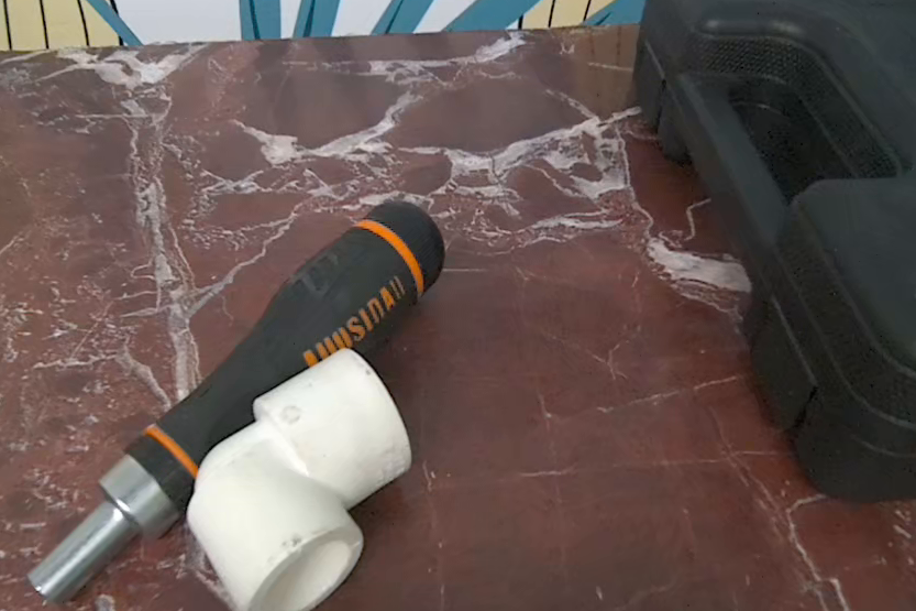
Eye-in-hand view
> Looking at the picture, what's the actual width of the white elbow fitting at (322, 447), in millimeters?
41mm or so.
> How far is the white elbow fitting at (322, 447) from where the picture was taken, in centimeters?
19.2cm, roughly.
